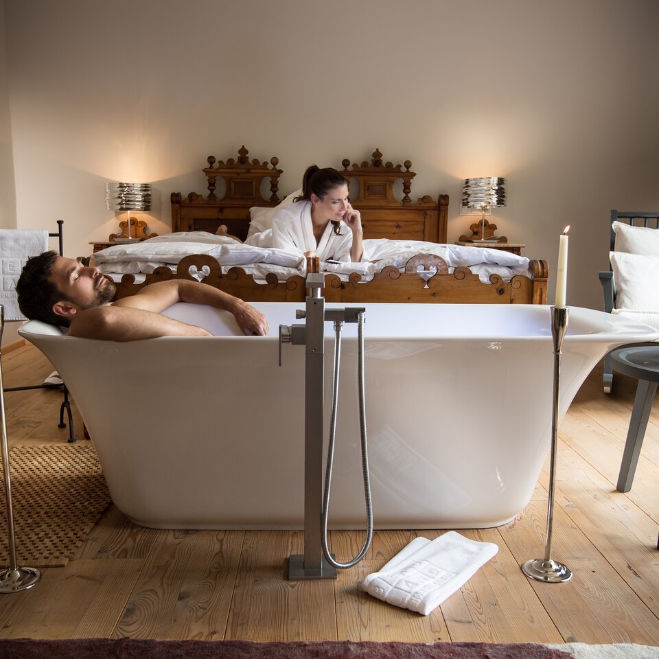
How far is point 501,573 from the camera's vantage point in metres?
1.58

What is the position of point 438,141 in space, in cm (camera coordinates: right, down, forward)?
(79, -136, 468)

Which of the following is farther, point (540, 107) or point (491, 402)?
point (540, 107)

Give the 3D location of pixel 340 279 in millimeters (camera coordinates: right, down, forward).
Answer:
(46, -213, 2777)

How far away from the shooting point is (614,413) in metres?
2.94

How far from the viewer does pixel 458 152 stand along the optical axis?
4703mm

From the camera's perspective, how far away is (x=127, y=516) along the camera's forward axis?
185 cm

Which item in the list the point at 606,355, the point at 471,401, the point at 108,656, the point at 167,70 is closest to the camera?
the point at 108,656

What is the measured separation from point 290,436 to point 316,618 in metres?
0.46

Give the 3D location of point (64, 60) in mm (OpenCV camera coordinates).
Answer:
(-1849, -1873, 4516)

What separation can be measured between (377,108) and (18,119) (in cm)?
253

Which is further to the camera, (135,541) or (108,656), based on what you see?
(135,541)

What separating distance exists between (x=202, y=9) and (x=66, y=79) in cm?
107

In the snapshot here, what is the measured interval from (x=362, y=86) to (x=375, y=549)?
12.2 ft

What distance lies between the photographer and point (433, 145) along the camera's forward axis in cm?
469

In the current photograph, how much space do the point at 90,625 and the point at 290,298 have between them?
1610mm

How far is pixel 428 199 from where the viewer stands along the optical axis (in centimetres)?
468

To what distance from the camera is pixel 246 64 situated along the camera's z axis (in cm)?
455

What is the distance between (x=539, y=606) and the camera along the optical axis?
144 centimetres

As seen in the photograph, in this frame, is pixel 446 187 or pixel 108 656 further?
pixel 446 187

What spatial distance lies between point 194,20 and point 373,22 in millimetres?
1241

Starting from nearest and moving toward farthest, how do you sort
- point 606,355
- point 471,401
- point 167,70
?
1. point 471,401
2. point 606,355
3. point 167,70

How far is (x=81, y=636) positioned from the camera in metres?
1.32
